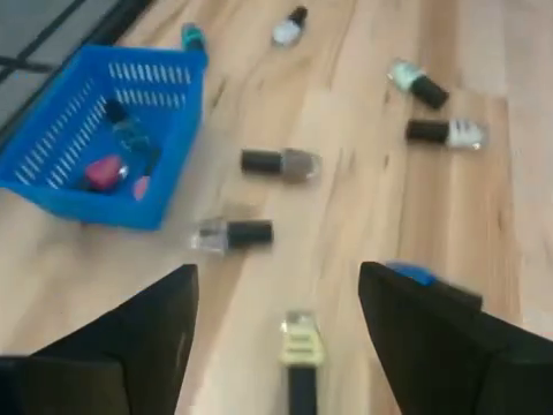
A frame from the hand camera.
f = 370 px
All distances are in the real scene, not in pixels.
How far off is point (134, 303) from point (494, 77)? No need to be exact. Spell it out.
Four hundred nine millimetres

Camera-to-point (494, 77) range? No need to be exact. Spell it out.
Three hundred seventy-three millimetres

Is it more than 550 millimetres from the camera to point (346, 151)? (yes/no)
No

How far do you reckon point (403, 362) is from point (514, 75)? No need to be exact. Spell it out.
Three hundred eighty-eight millimetres

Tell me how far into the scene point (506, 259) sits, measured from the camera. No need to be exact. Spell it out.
Two hundred sixty-six millimetres

